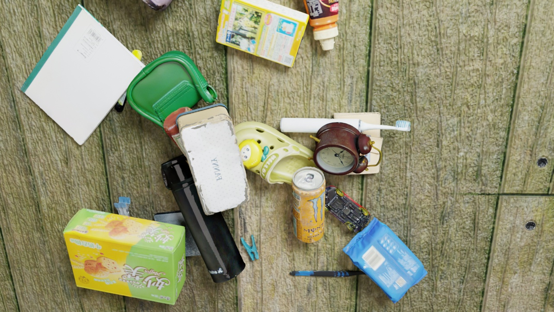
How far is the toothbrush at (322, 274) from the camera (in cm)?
80.1
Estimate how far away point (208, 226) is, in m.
0.71
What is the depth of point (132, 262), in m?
0.74
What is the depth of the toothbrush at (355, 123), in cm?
68.7
